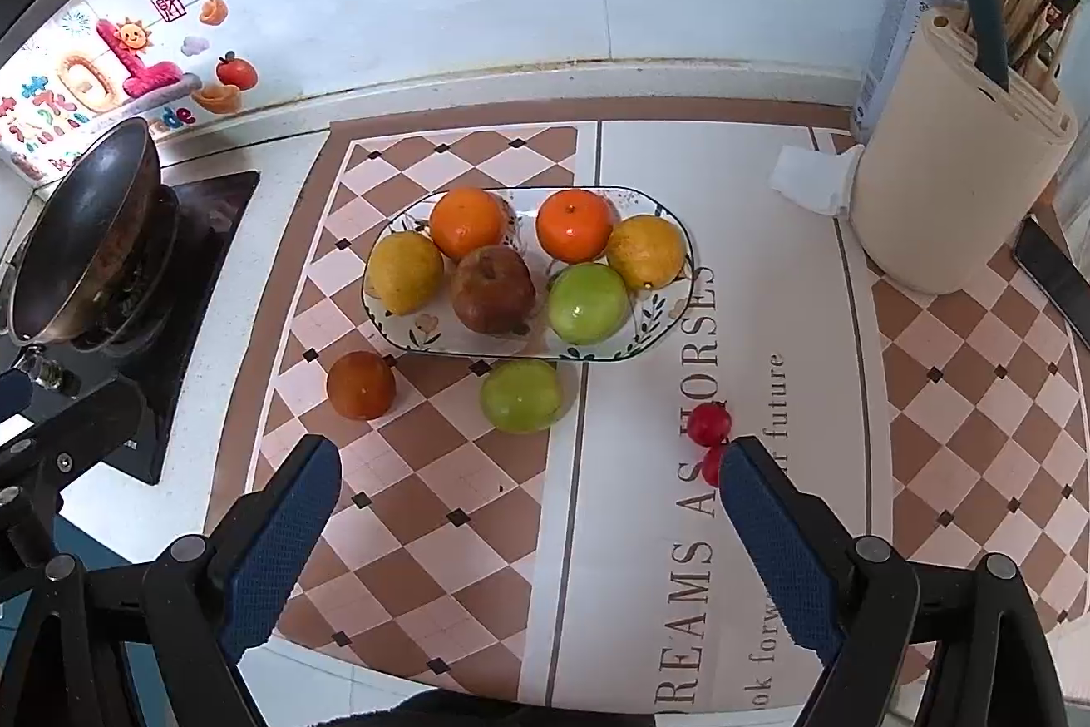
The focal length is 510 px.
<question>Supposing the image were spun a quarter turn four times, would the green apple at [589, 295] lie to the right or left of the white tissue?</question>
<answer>Left.</answer>
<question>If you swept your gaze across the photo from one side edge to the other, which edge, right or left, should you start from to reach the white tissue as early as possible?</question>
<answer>Right.</answer>
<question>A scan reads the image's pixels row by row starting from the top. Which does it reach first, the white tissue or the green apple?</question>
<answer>The white tissue.</answer>
